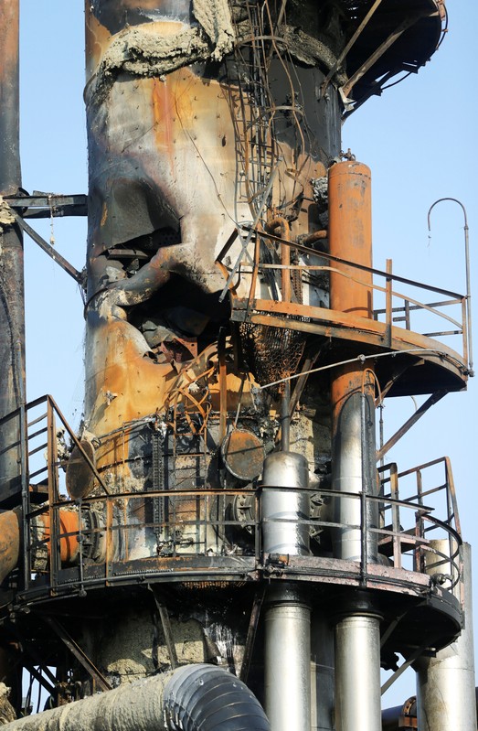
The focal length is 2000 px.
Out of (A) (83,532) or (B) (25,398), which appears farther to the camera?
(B) (25,398)

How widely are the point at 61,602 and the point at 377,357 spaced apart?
5.79 m

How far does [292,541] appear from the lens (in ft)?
89.3

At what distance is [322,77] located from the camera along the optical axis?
32562mm

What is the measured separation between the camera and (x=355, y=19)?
33.6 metres

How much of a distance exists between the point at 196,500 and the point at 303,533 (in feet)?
6.84

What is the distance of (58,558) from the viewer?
92.9 feet

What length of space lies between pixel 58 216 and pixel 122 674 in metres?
8.76

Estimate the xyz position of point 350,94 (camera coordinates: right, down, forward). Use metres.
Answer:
(1.91, -4.63, 34.16)

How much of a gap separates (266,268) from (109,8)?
18.5ft

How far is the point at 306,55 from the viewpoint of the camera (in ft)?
106

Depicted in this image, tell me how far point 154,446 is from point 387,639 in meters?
4.54

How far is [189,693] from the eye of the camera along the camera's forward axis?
24.6m

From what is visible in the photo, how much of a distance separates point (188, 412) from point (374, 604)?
4053 millimetres

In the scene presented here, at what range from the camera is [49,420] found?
96.1 feet

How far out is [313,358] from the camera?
28906 mm

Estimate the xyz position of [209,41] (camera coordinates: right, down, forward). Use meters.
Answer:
(-0.46, -5.06, 31.22)

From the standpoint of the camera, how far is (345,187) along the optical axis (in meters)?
29.6

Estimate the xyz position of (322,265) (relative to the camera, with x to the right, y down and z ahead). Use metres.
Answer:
(1.28, -1.53, 30.70)
